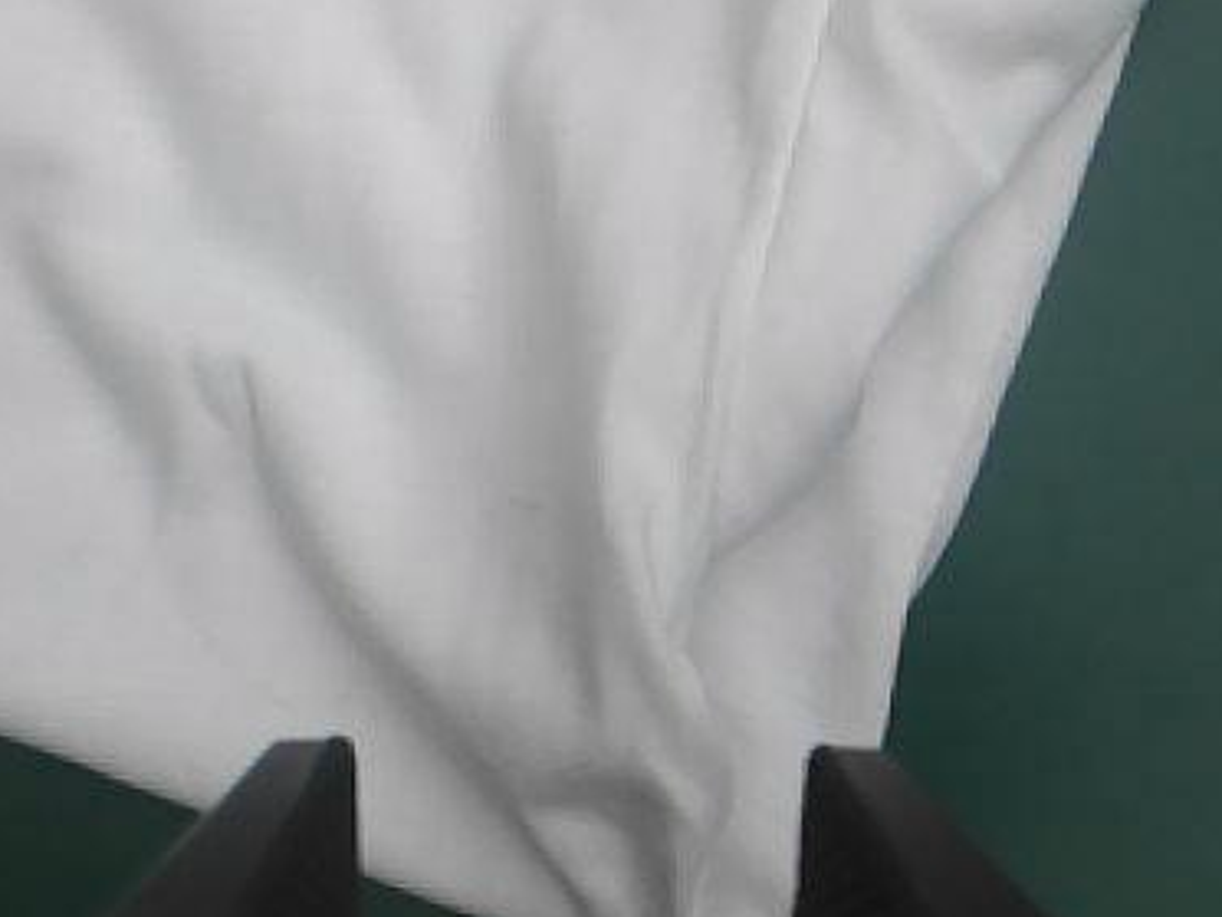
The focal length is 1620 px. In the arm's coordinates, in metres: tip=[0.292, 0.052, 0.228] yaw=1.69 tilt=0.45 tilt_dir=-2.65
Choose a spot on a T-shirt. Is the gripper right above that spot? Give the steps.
T-shirt: at (208, 238)
Spot straight below the gripper: (698, 704)
Gap right in the image ≈ -0.089 m
Gap up in the image ≈ 0.073 m
Image right, in the arm's axes = (cos(yaw), sin(yaw)) = (cos(1.69), sin(1.69)) = (-0.119, 0.993)
Image up, in the arm's axes = (-sin(yaw), cos(yaw)) = (-0.993, -0.119)
Move = gap right * image right + gap up * image up = -0.089 * (-0.119, 0.993) + 0.073 * (-0.993, -0.119) = (-0.062, -0.097) m
Goal = tip + move = (0.292, 0.052) + (-0.062, -0.097) = (0.230, -0.045) m
Distance to move = sqrt((-0.062)^2 + (-0.097)^2) = 0.115 m
Lined up (within 0.02 m)? 0.115 >= 0.02, so no
